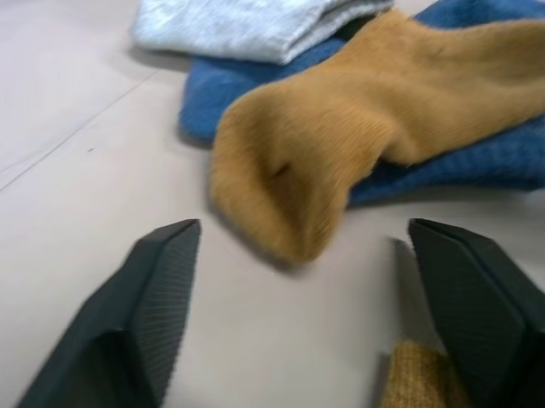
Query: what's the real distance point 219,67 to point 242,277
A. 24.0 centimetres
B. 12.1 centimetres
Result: B
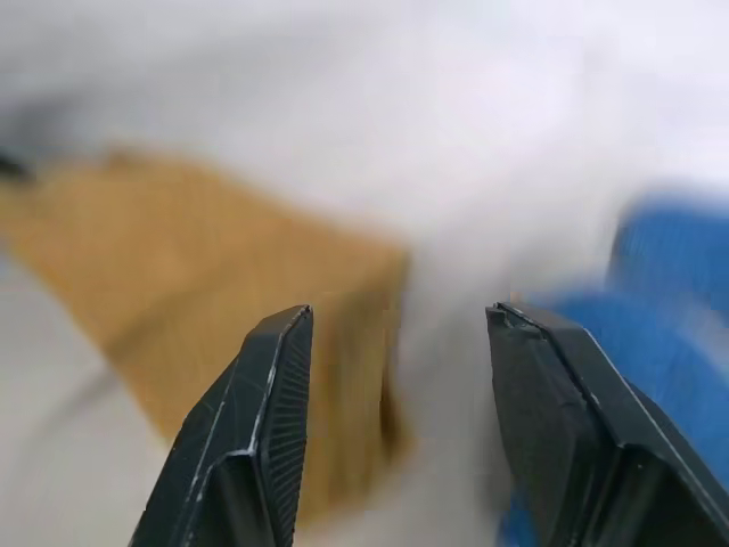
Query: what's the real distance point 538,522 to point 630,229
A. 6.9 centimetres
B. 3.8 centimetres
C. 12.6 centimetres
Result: C
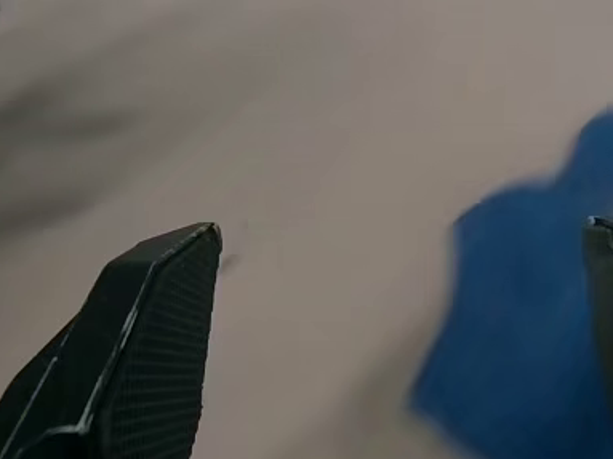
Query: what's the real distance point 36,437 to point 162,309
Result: 2.0 centimetres
